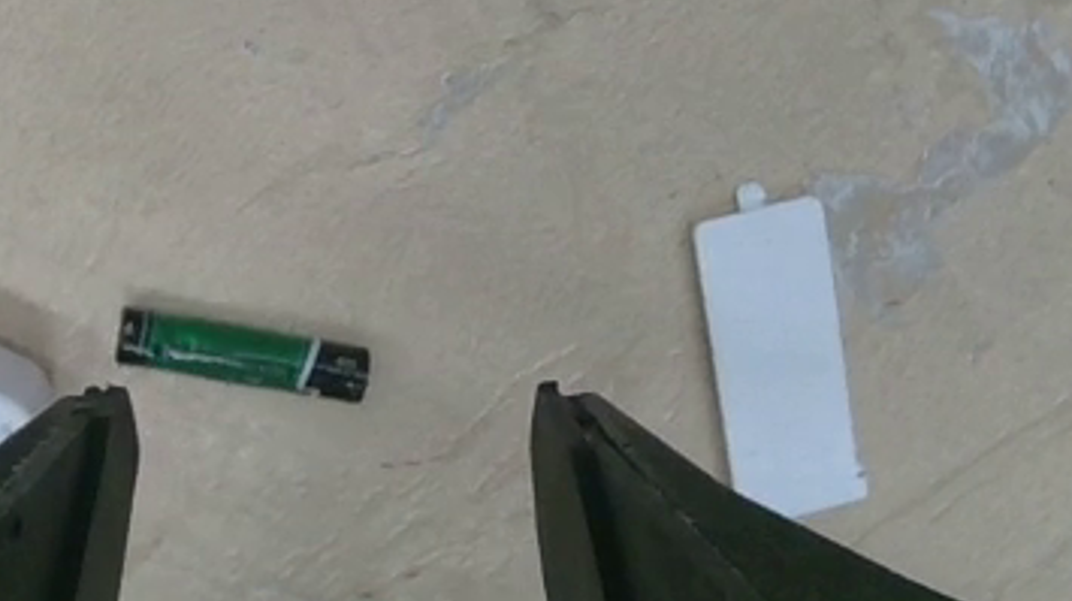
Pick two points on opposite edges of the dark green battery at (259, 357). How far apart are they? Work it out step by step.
True span ≈ 4.3 cm
Endpoints: (118, 335), (366, 375)
Span in the image = √((366 − 118)² + (375 − 335)²) = 251 px
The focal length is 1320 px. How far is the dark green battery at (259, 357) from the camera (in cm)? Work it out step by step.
Distance from the camera = focal length × true span ÷ span in the image = 1320 × 4.3 ÷ 251 = 22.6 cm
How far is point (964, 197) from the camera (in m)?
0.24
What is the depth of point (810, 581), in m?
0.08
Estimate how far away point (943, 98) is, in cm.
23.3
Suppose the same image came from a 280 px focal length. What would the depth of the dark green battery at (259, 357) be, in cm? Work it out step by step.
Distance from the camera = focal length × true span ÷ span in the image = 280 × 4.3 ÷ 251 = 4.8 cm
